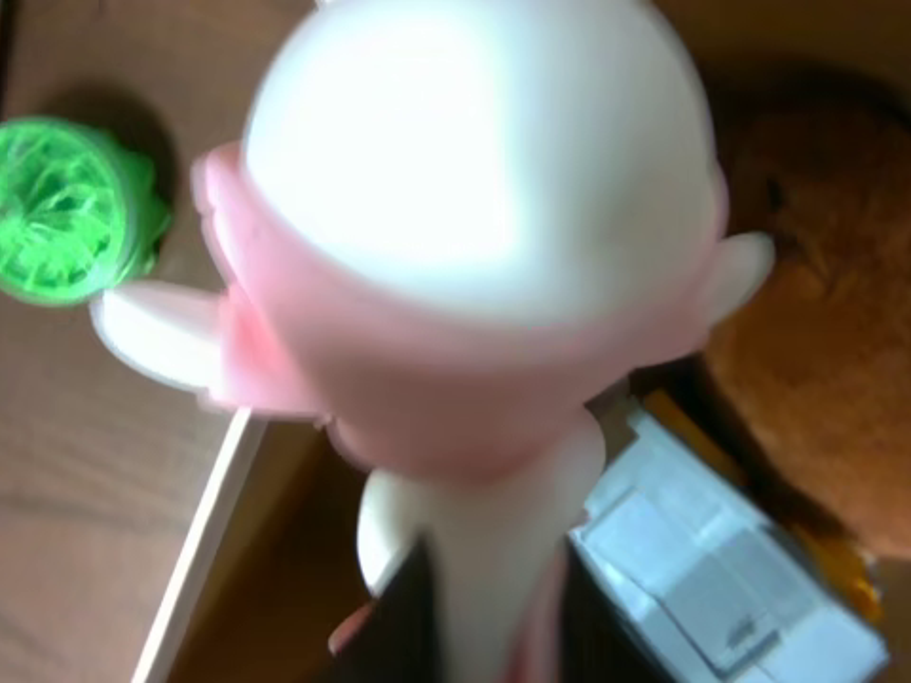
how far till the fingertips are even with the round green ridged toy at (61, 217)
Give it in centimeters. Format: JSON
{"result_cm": 10.1}
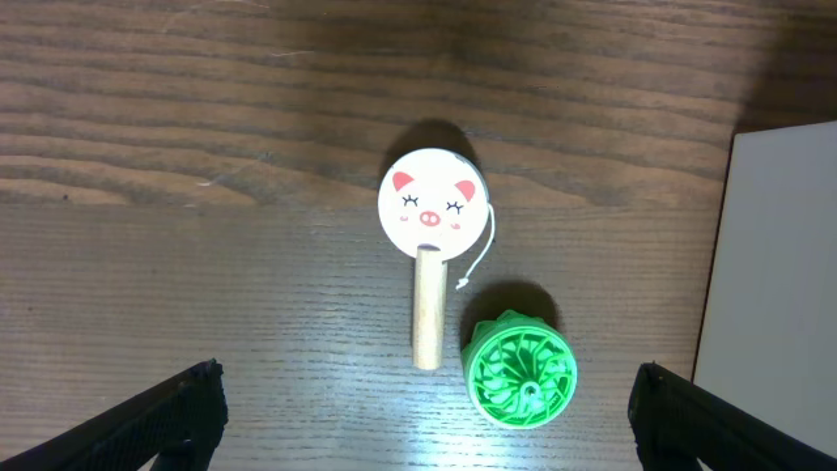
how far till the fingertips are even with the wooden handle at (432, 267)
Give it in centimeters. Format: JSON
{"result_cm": 9.5}
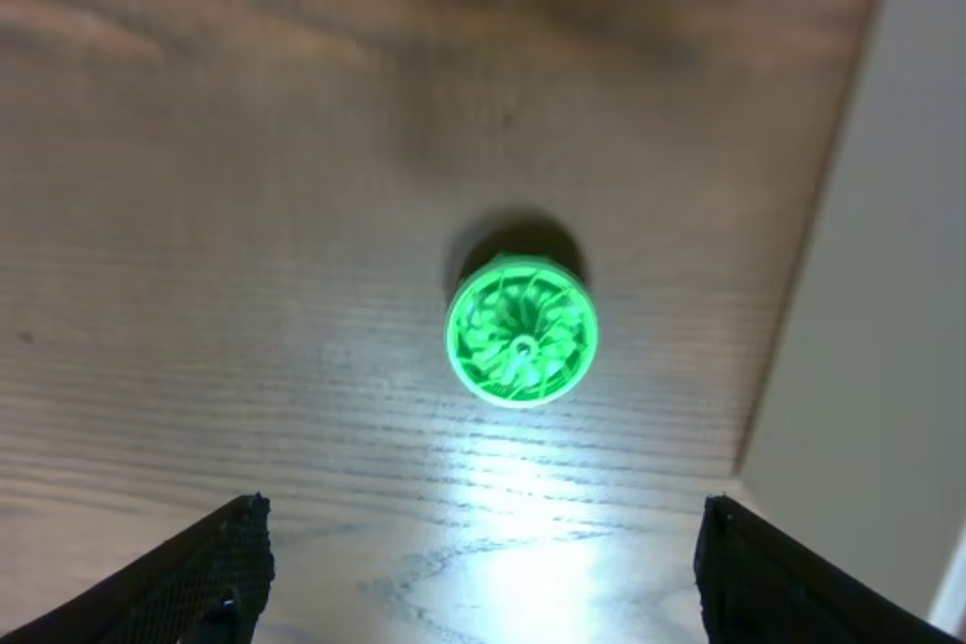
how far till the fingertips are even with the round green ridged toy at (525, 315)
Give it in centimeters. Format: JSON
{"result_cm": 10.4}
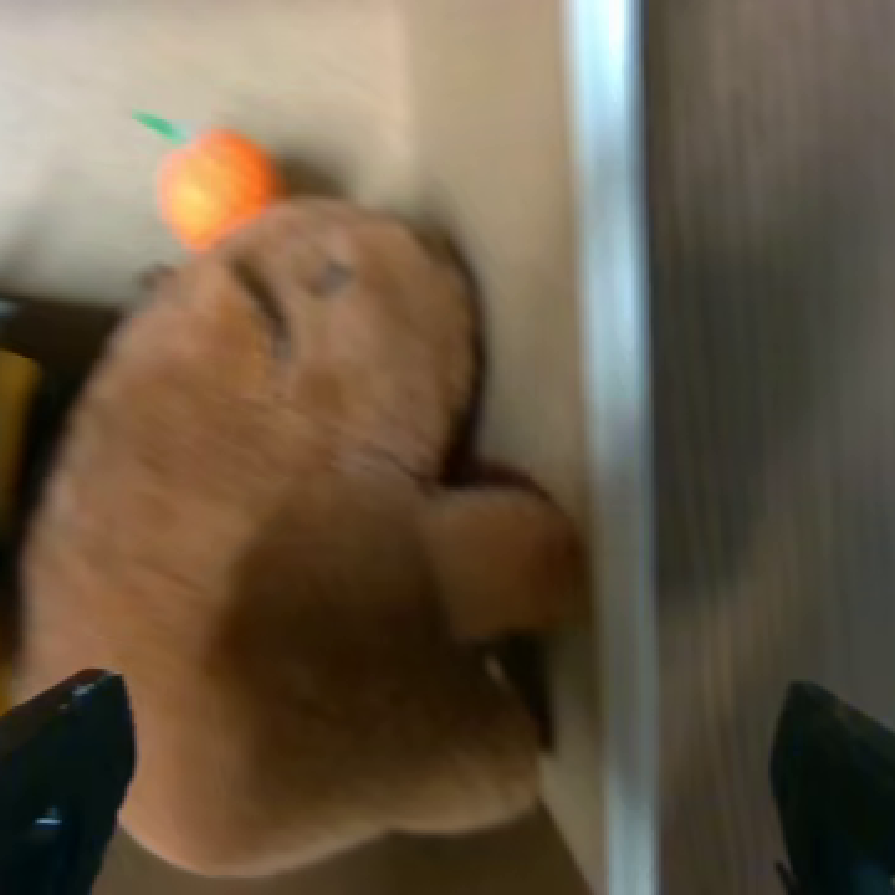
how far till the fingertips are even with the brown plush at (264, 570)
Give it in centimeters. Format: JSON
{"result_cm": 3.0}
